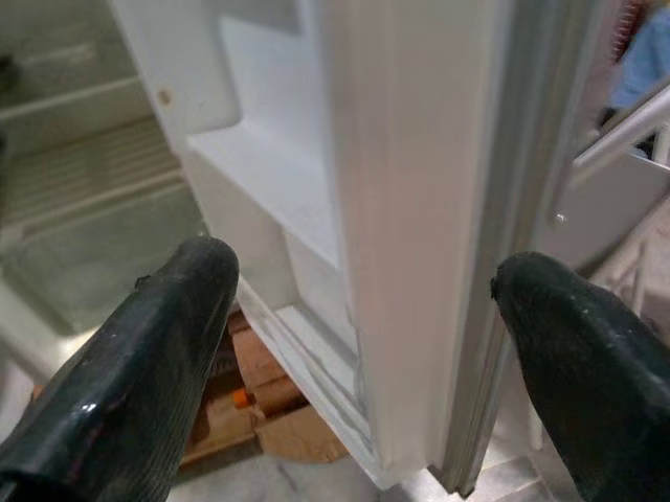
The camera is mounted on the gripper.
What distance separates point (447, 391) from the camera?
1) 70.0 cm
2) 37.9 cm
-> 2) 37.9 cm
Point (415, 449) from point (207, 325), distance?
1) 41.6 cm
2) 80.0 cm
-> 1) 41.6 cm
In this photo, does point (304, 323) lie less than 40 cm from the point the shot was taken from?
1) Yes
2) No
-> 2) No
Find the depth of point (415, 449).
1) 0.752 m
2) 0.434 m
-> 2) 0.434 m
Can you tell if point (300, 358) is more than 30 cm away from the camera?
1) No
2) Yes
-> 2) Yes
